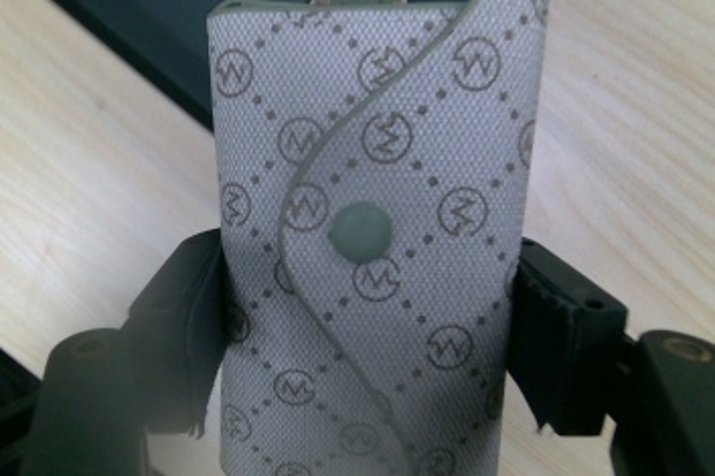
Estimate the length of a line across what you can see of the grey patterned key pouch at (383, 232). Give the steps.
Real size ≈ 5.3 cm
Edge pixels: (221, 232), (519, 232)
Size in pixels = 519 - 221 = 298 px
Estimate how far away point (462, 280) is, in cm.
7.6
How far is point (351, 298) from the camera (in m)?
0.078
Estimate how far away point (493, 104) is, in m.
0.069
